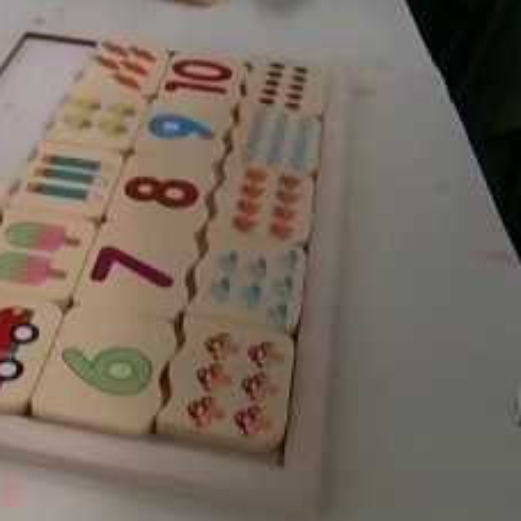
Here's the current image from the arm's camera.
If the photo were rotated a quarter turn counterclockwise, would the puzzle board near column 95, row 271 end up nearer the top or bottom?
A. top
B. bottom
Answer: B
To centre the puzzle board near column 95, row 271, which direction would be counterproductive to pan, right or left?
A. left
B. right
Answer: B
